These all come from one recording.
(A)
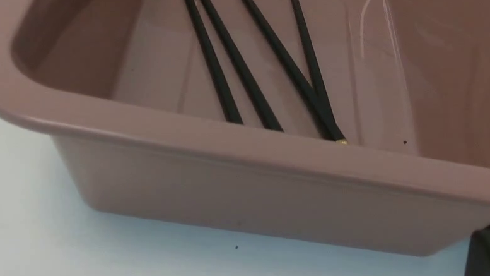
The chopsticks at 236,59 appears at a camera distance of 12.8 inches.
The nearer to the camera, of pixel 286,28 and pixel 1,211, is pixel 1,211.
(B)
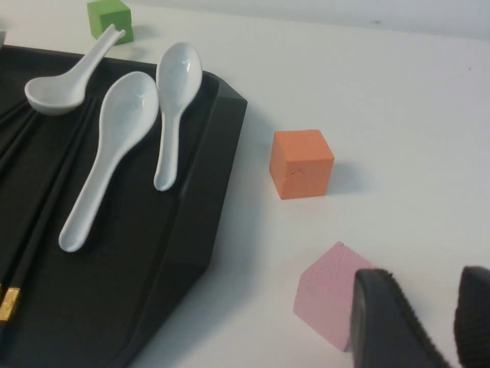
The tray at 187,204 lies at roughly 11.8 inches from the camera.
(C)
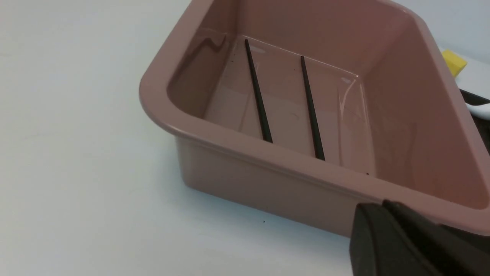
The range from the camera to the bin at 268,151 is 6.9 inches.
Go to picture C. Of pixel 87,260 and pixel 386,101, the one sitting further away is pixel 386,101.
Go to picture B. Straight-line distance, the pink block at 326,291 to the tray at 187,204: 4.3 inches.
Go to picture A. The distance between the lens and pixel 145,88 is 11.7 inches.
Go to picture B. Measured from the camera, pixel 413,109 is 17.5 inches away.
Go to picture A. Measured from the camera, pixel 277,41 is 13.4 inches away.
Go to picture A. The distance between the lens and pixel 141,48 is 12.5 inches.
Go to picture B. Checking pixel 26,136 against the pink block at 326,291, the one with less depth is the pink block at 326,291.
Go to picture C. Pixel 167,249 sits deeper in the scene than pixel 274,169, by 1.7 inches.
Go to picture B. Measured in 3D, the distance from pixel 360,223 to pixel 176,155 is 5.8 inches.
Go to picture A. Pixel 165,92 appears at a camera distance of 11.8 inches.
